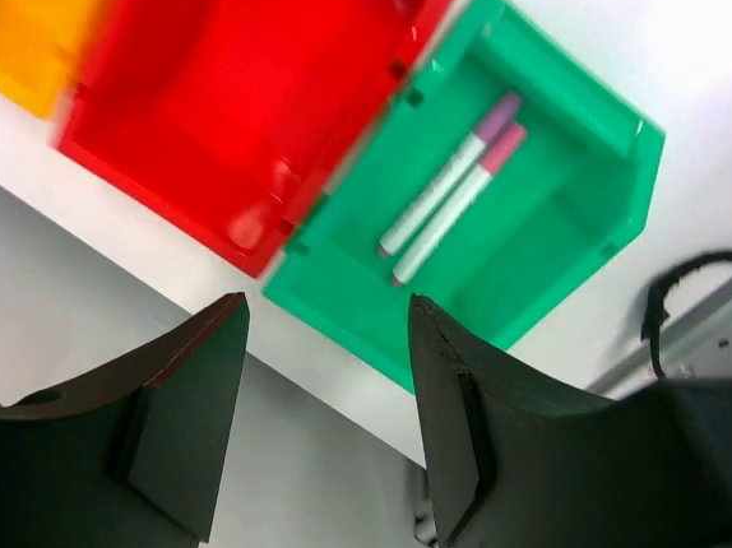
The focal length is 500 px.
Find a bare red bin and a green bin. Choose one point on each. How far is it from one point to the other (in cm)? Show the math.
Bare red bin: at (244, 60), depth ≈ 28.6 cm
Green bin: at (564, 207), depth ≈ 27.1 cm
Gap in the image plane ≈ 19.7 cm
Depth gap = 28.6 − 27.1 = 1.5 cm
Total distance = √(gap in the image plane² + depth gap²) = √(19.7² + 1.5²) = 19.8 cm
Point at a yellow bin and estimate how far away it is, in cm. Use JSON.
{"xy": [14, 29], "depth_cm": 27.1}
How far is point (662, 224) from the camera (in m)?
0.295
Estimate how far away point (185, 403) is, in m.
0.097
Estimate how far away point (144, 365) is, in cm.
9.1
